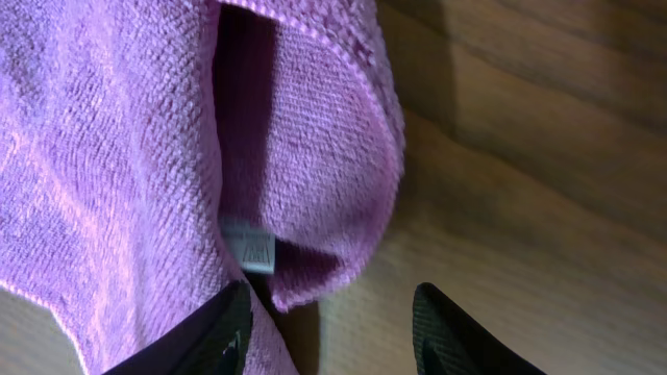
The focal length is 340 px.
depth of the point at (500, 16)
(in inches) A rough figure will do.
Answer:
About 4 in.
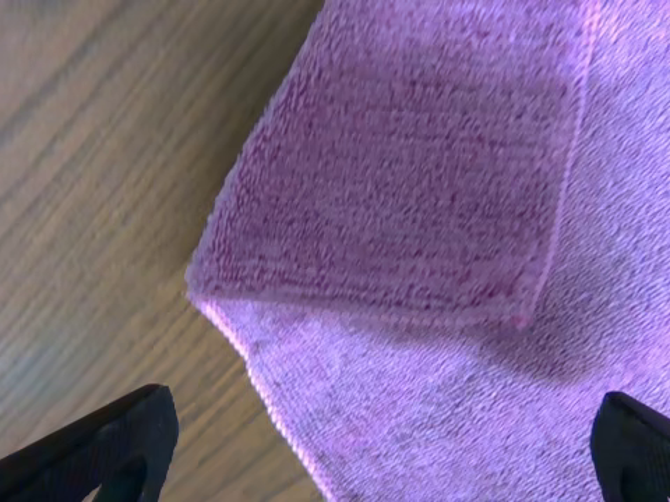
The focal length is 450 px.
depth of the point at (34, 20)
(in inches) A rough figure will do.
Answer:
About 7 in.
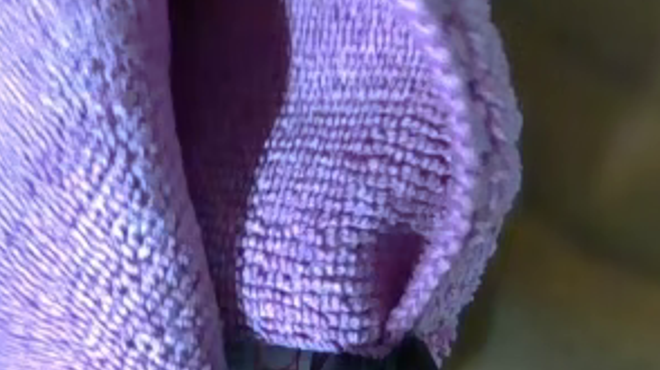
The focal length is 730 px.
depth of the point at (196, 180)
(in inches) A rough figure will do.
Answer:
About 4 in.
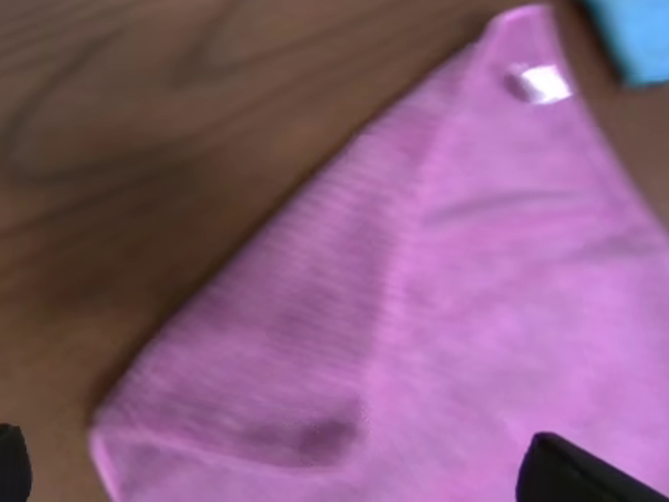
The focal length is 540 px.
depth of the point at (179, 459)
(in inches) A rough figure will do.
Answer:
About 8 in.
